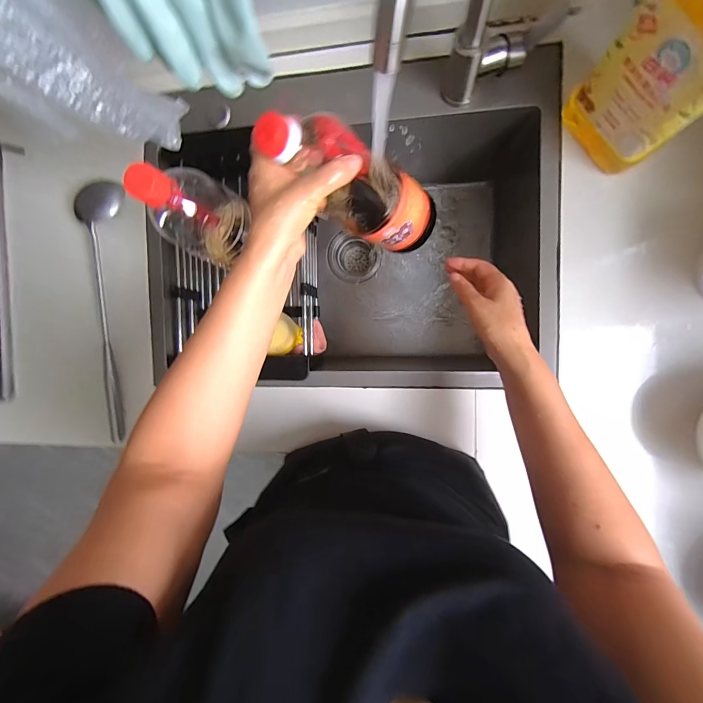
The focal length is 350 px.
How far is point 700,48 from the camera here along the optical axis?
277mm

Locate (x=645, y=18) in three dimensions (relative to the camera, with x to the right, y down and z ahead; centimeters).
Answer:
(25.1, -28.5, 29.7)

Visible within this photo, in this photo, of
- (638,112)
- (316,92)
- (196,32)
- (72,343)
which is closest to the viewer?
(196,32)

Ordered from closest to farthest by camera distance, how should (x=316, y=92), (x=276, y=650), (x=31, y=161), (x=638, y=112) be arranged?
1. (x=276, y=650)
2. (x=638, y=112)
3. (x=316, y=92)
4. (x=31, y=161)

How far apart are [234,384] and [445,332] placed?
474 mm

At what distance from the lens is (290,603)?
0.183m

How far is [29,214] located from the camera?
0.586m

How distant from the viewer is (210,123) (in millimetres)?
505

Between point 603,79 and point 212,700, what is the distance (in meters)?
0.577

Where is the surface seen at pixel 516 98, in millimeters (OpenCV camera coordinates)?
(218, -334, 458)

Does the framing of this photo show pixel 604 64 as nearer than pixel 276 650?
No

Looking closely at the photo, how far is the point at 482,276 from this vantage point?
1.322 ft

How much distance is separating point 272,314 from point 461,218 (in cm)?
49.6

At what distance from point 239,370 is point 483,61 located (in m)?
0.454

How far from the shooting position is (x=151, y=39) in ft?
0.765

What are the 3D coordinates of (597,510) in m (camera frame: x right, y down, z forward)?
(0.207, 0.134, 0.292)

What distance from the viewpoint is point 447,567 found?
21.9 centimetres

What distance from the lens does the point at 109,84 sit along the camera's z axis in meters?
0.279

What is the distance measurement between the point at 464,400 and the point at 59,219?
740mm

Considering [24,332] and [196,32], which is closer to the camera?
[196,32]

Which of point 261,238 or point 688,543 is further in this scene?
point 688,543

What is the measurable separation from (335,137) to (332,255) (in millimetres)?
385

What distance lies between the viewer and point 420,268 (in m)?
0.677
